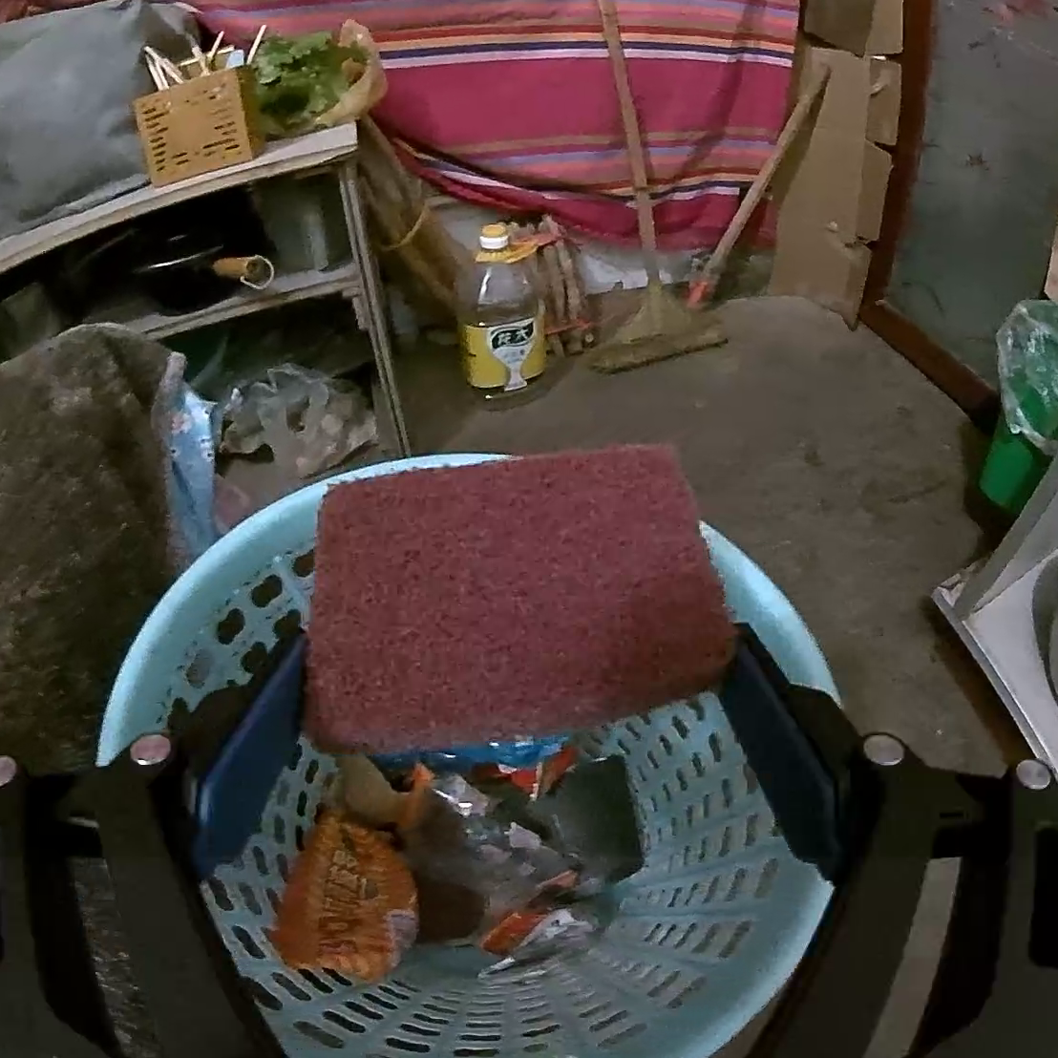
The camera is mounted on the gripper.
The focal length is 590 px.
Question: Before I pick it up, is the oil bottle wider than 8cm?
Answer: Yes

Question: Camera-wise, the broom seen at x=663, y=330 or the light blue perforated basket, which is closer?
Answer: light blue perforated basket

